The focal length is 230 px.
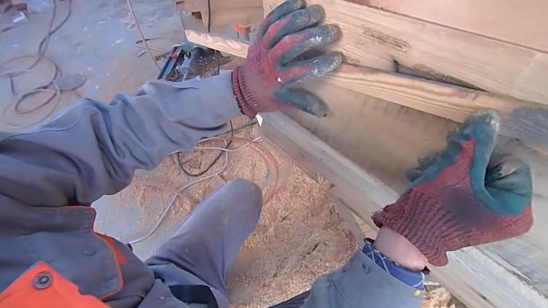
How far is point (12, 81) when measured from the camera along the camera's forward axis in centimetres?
149.3

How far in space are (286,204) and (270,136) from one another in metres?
0.553

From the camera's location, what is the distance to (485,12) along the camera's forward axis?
0.179 m

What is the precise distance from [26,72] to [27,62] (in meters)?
0.278

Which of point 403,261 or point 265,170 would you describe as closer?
point 403,261

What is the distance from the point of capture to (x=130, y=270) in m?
0.341

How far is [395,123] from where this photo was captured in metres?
0.283

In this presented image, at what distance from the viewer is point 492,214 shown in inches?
7.42

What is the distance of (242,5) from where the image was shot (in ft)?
2.806

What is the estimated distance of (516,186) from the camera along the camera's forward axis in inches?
7.58

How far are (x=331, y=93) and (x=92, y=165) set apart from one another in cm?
34.2

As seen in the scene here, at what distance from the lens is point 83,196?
1.048 feet

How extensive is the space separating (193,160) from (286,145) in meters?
0.770

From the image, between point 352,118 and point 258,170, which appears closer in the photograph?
point 352,118

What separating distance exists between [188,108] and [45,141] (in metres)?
0.172

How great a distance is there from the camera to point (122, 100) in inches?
14.18

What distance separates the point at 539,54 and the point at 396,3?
115mm

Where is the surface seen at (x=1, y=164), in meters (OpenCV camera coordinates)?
(-0.281, 0.011, 0.241)

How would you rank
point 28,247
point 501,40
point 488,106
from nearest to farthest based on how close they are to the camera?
point 501,40 < point 488,106 < point 28,247

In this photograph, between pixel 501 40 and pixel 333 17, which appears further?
pixel 333 17

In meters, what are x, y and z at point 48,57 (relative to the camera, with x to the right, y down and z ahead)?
(-1.616, -0.688, 1.669)

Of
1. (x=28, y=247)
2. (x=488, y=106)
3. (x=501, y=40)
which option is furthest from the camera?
(x=28, y=247)

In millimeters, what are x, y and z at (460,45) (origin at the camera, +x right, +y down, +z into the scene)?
(160, -93, 200)
